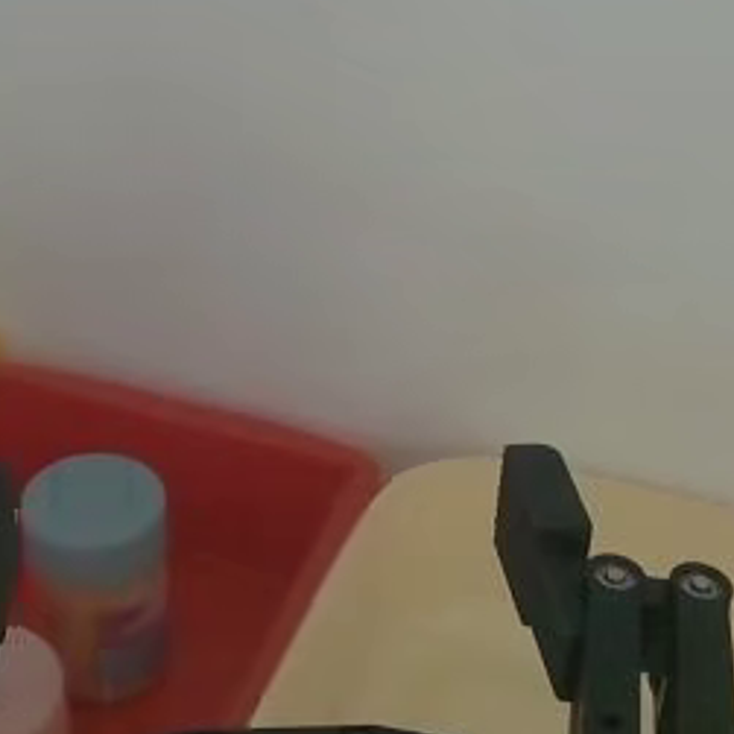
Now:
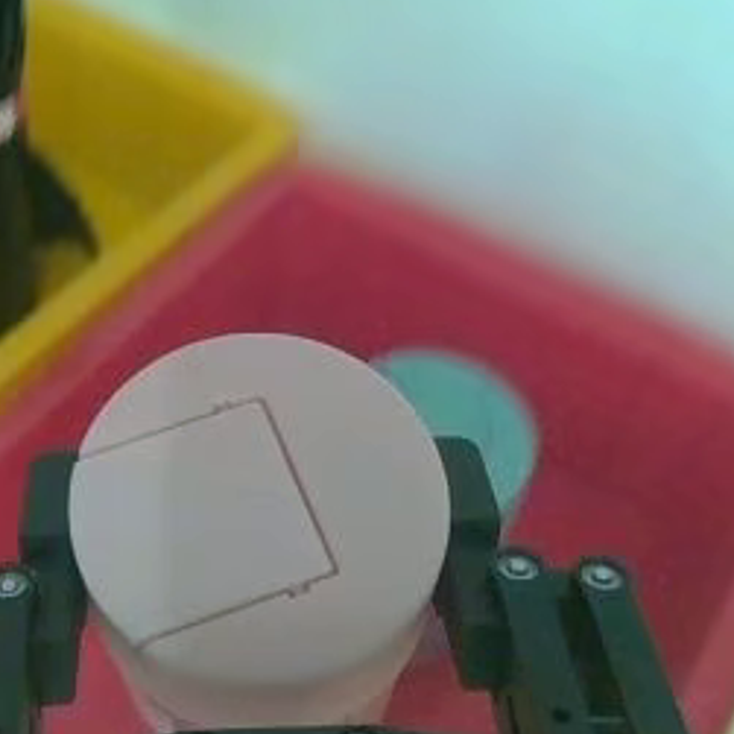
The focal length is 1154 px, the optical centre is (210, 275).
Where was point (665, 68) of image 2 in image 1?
[217, 247]
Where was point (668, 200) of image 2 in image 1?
[244, 336]
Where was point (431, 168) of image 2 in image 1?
[94, 349]
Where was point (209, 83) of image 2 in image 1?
out of view
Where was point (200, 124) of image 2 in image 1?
out of view
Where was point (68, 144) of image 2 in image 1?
out of view
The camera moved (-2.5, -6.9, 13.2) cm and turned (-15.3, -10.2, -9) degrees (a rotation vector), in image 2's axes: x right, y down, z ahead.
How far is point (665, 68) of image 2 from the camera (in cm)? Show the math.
Same point in image 1: (217, 247)
Lens distortion: small
With the camera's turn undone = (217, 247) rotated by (15.3, 10.2, 9) degrees = (460, -55)
Shift in x = 460 - 665 = -205 px
Pixels from centre = 460 - 210 = 250 px
Depth = (focal length * move right - pixels from centre * move ahead) / shift = (1154 * (-2.5) - 250 * 13.2) / (-205) = (-2885 - 3300) / (-205) = -6185 / (-205) = 30.2 cm
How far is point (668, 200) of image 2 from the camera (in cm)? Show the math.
Same point in image 1: (244, 336)
Lens distortion: small
With the camera's turn undone = (244, 336) rotated by (15.3, 10.2, 9) degrees = (471, 44)
Shift in x = 471 - 668 = -197 px
Pixels from centre = 471 - 210 = 261 px
Depth = (focal length * move right - pixels from centre * move ahead) / shift = (1154 * (-2.5) - 261 * 13.2) / (-197) = (-2885 - 3445.2) / (-197) = -6330.2 / (-197) = 32.1 cm
